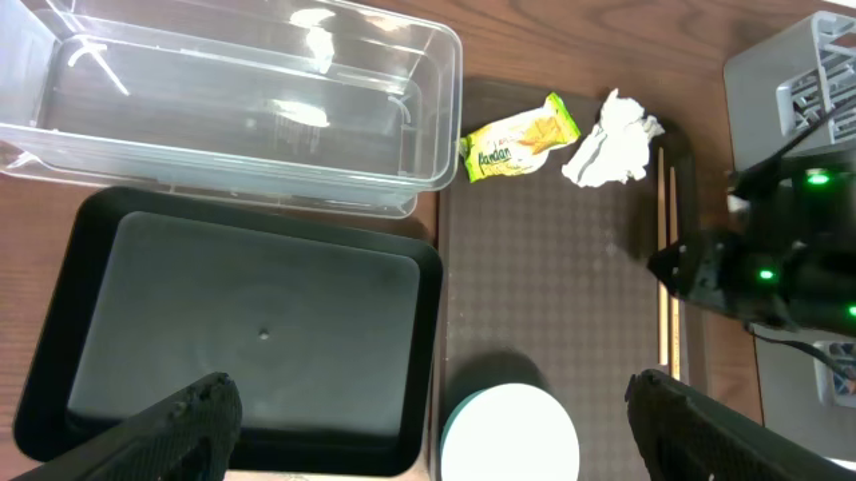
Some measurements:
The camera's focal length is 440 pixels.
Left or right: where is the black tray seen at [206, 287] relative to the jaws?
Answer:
left
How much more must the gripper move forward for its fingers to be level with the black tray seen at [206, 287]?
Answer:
224 mm
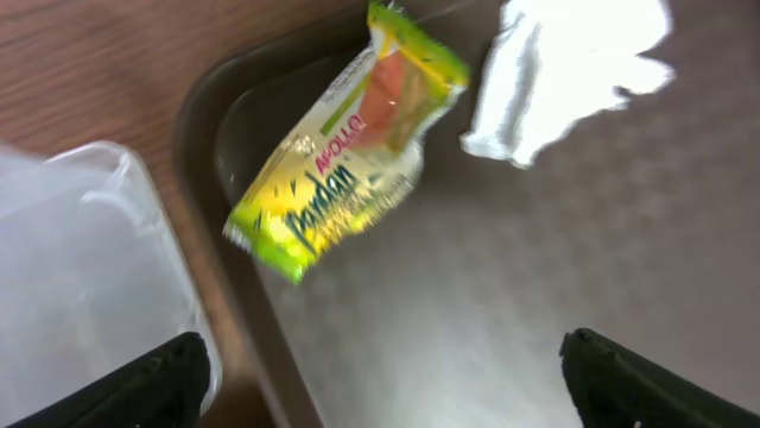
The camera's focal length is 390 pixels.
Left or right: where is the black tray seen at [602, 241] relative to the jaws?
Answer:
right
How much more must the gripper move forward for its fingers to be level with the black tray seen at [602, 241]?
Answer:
96 mm
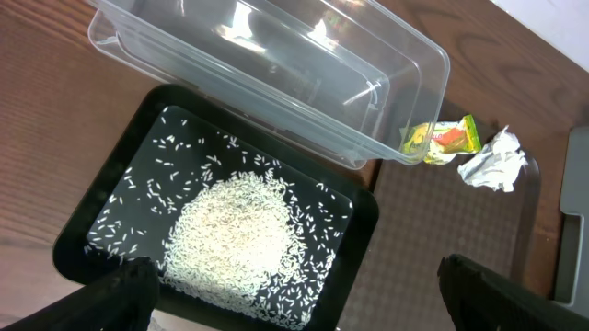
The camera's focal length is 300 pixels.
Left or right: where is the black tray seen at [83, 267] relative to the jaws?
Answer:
left
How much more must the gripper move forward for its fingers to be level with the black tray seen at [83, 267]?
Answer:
127 mm
